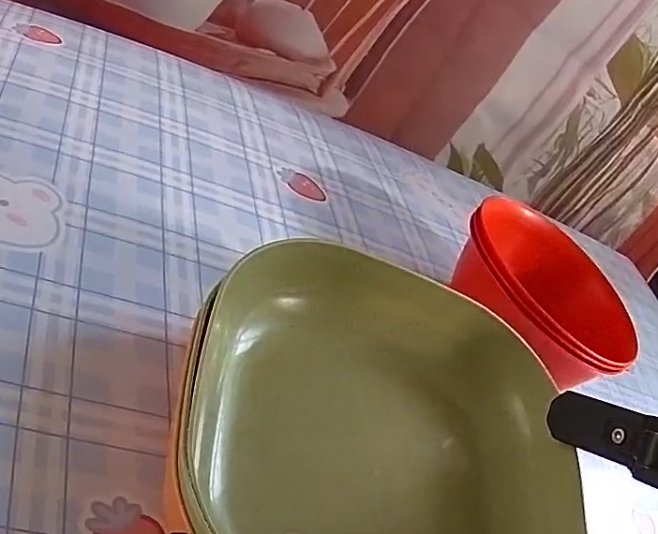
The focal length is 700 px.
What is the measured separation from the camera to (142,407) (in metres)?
0.216

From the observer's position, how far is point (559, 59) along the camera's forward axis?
62.1 centimetres

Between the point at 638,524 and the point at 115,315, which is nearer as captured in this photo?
the point at 115,315

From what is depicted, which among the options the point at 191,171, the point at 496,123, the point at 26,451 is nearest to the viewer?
the point at 26,451

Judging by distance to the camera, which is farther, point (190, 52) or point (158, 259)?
point (190, 52)

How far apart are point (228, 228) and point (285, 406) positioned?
12.7 cm

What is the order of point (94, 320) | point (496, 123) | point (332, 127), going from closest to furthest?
point (94, 320) < point (332, 127) < point (496, 123)

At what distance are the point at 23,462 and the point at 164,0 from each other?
0.417 metres

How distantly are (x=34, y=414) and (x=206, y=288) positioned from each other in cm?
10.0

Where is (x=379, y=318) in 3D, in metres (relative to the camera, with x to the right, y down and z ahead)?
(0.017, 0.017, 0.238)

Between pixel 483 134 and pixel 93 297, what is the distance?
20.19 inches

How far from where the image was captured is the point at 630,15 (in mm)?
591

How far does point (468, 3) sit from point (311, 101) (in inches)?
6.45

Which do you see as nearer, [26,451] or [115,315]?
[26,451]

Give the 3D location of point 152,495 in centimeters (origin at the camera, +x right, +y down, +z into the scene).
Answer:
(-5.1, 6.6, 19.4)

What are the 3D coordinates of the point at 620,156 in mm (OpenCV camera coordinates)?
(314, -126, 711)

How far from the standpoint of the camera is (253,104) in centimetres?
43.7

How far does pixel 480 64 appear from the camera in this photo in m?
0.615

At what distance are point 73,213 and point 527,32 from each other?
0.472 meters

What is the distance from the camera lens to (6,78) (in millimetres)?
310

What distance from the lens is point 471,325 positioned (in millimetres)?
242

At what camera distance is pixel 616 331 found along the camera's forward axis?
0.363m

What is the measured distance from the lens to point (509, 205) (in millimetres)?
371
